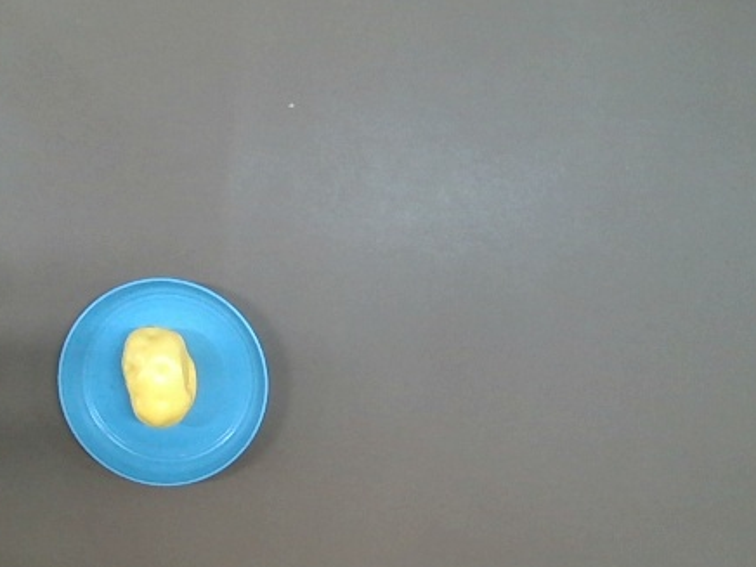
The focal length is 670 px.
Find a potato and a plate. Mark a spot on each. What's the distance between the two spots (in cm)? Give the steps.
Potato: at (160, 380), depth: about 59.3 cm
Plate: at (226, 422), depth: about 64.8 cm
Gap in the image plane: about 6.9 cm
Depth gap = 64.8 - 59.3 = 5.5 cm
Straight-line distance = sqrt(gap in the image plane^2 + depth gap^2) = sqrt(6.9^2 + 5.5^2) = 8.8 cm
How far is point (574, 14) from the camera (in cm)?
59.7
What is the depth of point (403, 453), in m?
0.655
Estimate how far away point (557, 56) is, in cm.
60.2
